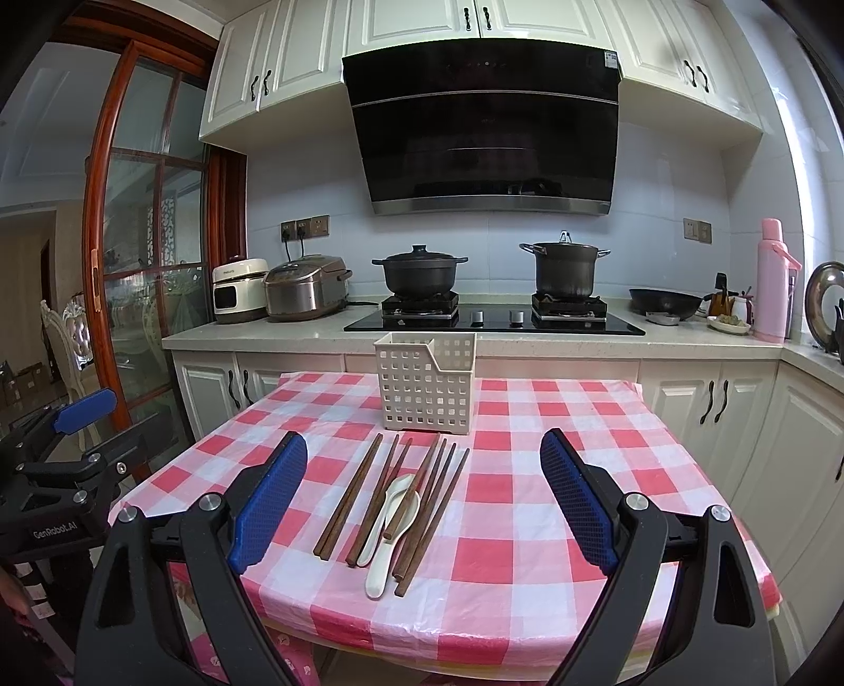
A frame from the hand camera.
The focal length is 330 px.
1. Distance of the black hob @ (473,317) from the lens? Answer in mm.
814mm.
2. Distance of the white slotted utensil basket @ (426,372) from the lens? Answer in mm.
478mm.
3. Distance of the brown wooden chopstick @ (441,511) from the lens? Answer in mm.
329mm.
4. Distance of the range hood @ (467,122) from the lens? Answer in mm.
871mm.
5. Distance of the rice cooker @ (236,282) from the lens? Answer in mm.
1056mm.
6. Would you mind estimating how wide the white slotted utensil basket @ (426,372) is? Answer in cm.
14.2cm.
